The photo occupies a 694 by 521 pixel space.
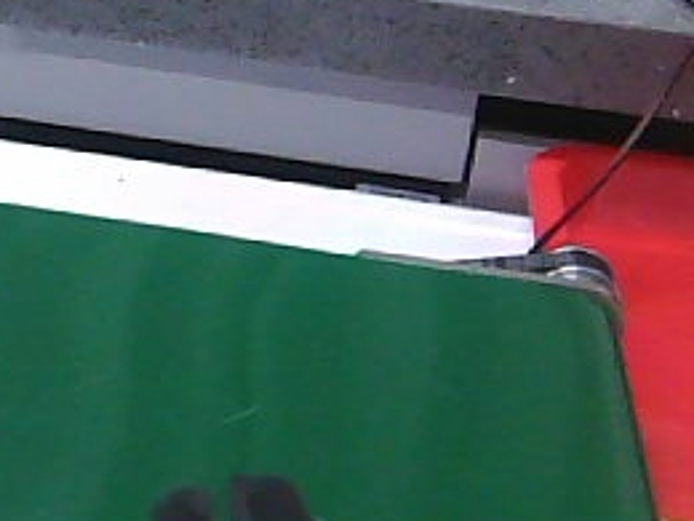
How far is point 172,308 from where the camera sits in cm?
35.6

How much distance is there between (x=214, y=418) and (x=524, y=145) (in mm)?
310

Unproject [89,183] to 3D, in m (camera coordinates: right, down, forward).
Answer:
(-0.114, -0.034, 0.573)

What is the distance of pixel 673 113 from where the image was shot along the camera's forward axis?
0.560 meters

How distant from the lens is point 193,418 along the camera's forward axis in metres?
0.314

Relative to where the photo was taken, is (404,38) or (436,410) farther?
(404,38)

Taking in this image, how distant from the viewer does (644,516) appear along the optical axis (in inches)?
12.07

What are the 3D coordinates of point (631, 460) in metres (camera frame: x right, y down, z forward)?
(0.067, 0.048, 0.325)

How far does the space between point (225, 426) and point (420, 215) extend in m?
0.286

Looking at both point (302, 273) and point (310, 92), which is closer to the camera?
point (302, 273)

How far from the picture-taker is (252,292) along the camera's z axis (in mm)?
368

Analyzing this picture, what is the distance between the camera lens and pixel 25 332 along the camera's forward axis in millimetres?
336

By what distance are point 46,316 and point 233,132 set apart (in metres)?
0.270

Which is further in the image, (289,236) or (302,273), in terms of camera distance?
(289,236)

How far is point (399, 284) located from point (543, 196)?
0.598ft

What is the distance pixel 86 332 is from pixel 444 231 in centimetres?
26.3

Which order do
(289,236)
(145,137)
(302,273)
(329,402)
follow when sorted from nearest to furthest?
1. (329,402)
2. (302,273)
3. (289,236)
4. (145,137)

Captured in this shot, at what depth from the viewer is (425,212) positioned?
0.590 metres

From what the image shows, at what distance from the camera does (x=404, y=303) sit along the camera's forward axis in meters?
0.375

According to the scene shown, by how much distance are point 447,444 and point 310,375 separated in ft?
0.131

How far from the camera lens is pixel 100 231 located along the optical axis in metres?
0.389

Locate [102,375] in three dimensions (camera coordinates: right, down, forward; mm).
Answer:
(-61, 29, 324)

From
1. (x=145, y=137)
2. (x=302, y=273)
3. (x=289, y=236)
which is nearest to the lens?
(x=302, y=273)
